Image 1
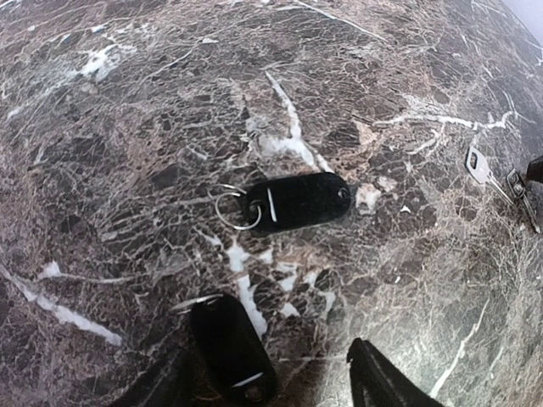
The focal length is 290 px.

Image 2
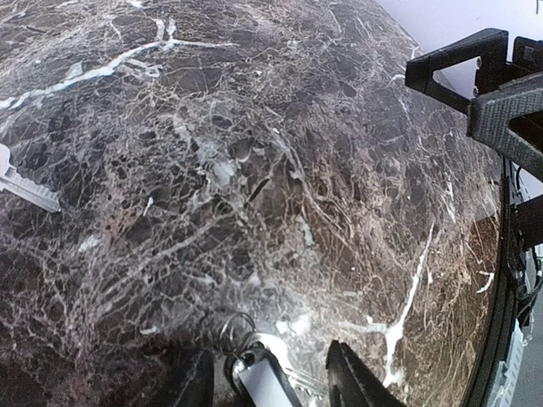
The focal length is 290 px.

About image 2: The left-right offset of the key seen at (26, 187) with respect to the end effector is 99 millimeters to the left.
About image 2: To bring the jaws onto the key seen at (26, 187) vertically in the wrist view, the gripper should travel 57 millimeters up.
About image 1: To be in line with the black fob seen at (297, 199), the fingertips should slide 11 millimeters to the right.
